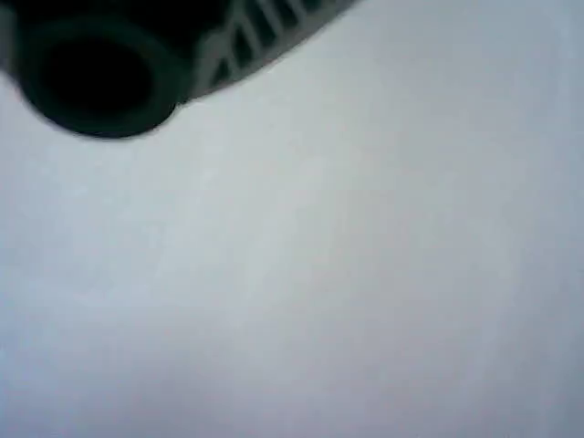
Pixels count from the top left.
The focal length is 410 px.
[request] Camera distance of the spot at x=236, y=104? Answer in a sentence.
[reply] The camera sees the spot at x=236, y=104 at a depth of 0.199 m.
[request] How long would a straight line from the spot at x=551, y=26 to the spot at x=335, y=87 be? Answer in a sentence.
[reply] The real-world distance between the spot at x=551, y=26 and the spot at x=335, y=87 is approximately 0.099 m.
[request] Which one is less deep in the scene, the spot at x=335, y=87 or the spot at x=391, y=354? Answer in a sentence.
[reply] Of the spot at x=335, y=87 and the spot at x=391, y=354, the one in front from the camera's view is the spot at x=335, y=87.
[request] The spot at x=236, y=104 from the spot at x=416, y=122, distance? Answer in a sentence.
[reply] The distance separating the spot at x=236, y=104 and the spot at x=416, y=122 is roughly 0.087 m.
[request] need distance the spot at x=412, y=245 to the spot at x=456, y=360
Answer in a sentence.
[reply] As the crow flies, the spot at x=412, y=245 to the spot at x=456, y=360 is 0.078 m.
